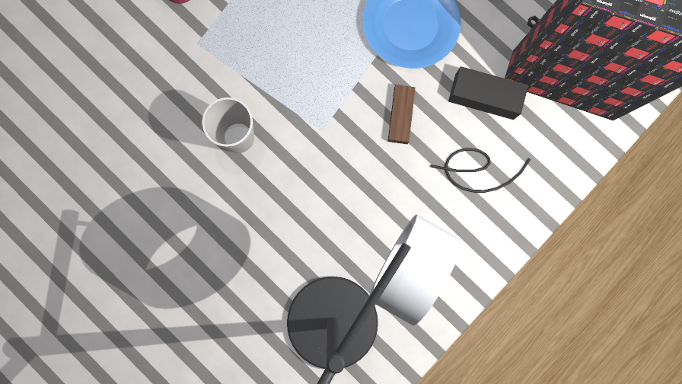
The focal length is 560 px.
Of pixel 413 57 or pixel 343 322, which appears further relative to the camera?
pixel 413 57

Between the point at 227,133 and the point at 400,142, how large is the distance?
270 mm

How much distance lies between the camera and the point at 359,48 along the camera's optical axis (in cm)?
90.2

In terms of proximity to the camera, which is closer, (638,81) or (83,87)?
(638,81)

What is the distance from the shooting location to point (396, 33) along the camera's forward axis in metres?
0.902

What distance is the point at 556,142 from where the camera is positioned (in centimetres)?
89.0

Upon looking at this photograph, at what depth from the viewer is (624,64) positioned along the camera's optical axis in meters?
0.715

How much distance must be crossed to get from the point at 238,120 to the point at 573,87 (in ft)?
1.653

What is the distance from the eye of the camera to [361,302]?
0.838 metres

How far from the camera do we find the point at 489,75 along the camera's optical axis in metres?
0.863

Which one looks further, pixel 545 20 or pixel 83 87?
pixel 83 87

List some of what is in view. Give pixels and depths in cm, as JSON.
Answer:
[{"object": "plate", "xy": [412, 30], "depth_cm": 90.3}, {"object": "cup", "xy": [229, 124], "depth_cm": 87.0}, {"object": "block", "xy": [488, 93], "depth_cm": 85.9}]

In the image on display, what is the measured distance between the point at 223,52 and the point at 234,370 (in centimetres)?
49.2

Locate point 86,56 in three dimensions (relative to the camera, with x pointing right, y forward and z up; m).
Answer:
(-0.404, 0.890, 0.215)

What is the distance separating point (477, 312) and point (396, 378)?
157 millimetres

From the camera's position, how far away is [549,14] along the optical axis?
74.9 centimetres

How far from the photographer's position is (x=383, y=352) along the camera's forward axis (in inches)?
33.19

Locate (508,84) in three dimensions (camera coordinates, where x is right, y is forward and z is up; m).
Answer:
(0.256, 0.861, 0.164)
